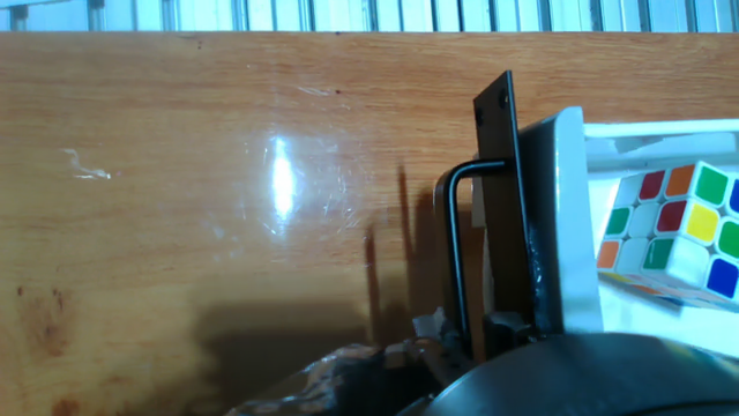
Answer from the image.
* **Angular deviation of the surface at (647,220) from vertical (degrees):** 1°
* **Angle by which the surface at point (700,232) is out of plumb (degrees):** 89°
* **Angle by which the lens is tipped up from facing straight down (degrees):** 12°
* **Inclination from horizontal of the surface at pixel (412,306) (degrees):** 0°
